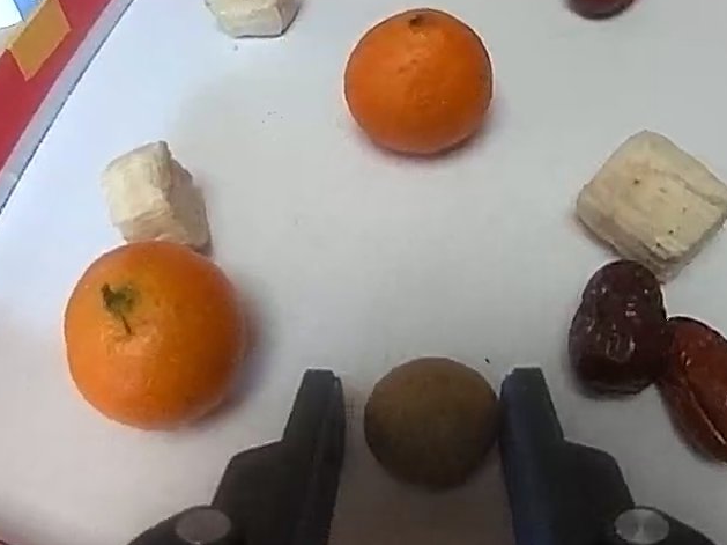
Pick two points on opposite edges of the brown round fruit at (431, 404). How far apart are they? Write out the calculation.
Actual size ≈ 2.3 cm
Opposite edges: (431, 356), (431, 491)
Size in the image = 491 - 356 = 135 px
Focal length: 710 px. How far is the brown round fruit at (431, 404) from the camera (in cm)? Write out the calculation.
Depth = focal length * actual size / size in the image = 710 * 2.3 / 135 = 12.1 cm
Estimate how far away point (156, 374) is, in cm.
11.3
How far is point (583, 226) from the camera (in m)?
0.157
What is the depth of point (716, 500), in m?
0.119
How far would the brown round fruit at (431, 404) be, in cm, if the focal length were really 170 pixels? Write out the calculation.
Depth = focal length * actual size / size in the image = 170 * 2.3 / 135 = 2.9 cm
